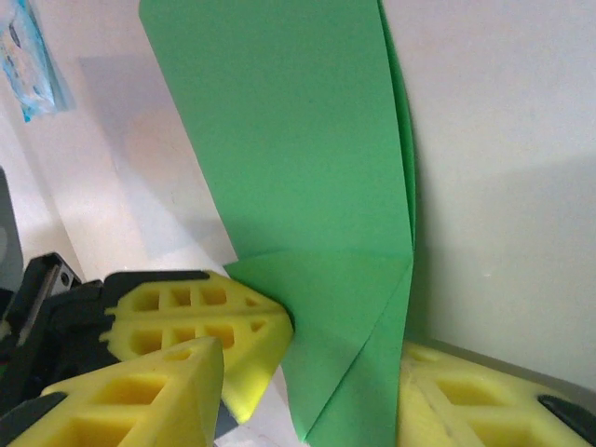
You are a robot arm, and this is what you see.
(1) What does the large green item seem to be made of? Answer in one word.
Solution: Paper
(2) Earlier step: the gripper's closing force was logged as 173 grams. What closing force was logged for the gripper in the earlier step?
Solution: The logged closing force was 173 grams.
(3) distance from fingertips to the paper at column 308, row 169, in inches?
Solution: 2.0 inches
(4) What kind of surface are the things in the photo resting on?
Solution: They are on a plain, white or pale surface.
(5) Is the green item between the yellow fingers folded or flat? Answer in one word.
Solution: Folded
